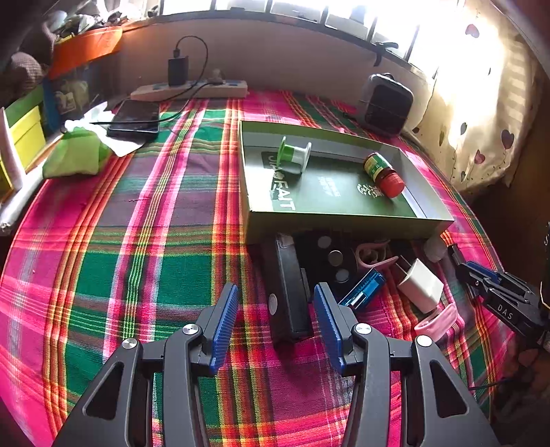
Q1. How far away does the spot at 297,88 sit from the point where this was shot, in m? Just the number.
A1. 0.475

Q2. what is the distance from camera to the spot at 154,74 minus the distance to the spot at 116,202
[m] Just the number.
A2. 0.214

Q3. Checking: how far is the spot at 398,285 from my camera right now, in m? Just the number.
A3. 0.157

